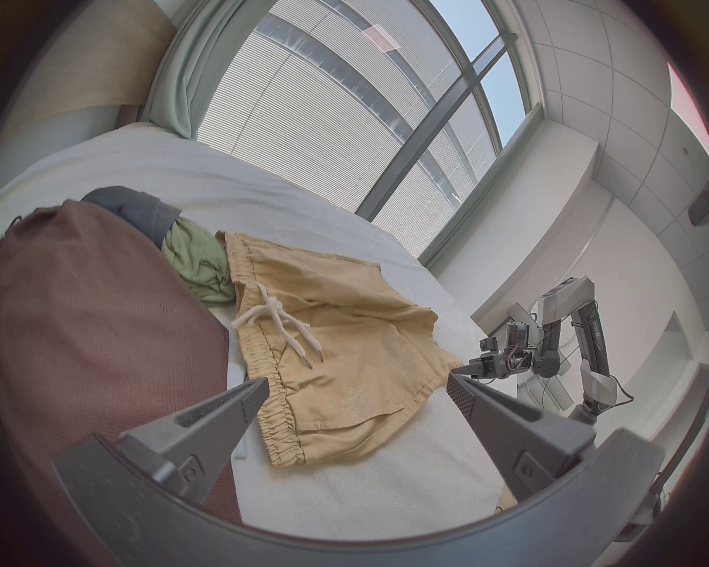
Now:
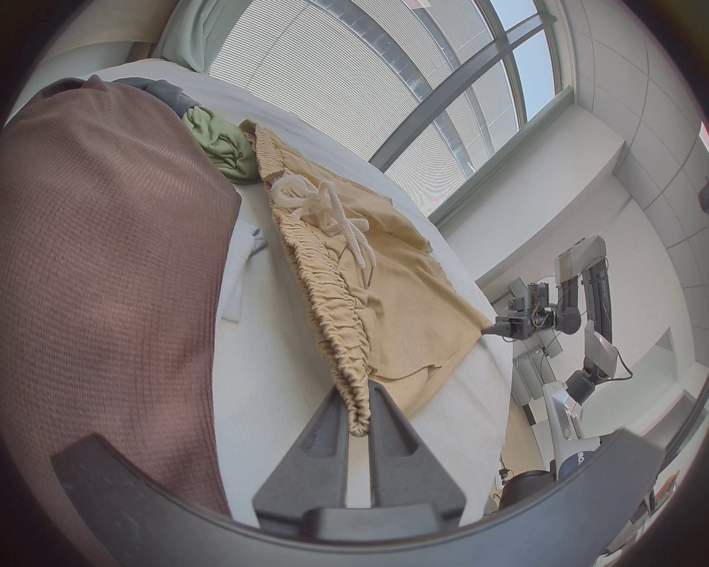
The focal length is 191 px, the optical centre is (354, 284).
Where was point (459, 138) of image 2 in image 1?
[441, 170]
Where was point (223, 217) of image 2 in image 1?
[217, 372]
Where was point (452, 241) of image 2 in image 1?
[444, 277]
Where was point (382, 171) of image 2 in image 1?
[371, 219]
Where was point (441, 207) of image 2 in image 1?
[432, 243]
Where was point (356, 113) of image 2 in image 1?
[341, 165]
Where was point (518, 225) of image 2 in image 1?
[510, 250]
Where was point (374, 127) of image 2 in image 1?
[360, 176]
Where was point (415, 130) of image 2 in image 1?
[399, 174]
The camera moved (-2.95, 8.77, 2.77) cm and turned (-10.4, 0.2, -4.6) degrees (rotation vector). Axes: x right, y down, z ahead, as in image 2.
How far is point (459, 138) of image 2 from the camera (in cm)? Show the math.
Same point in image 1: (441, 170)
Lens distortion: too large to triangulate
Estimated depth ≈ 129.6 cm
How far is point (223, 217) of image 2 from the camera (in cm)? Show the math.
Same point in image 1: (217, 372)
Lens distortion: too large to triangulate
Estimated depth ≈ 11.5 cm
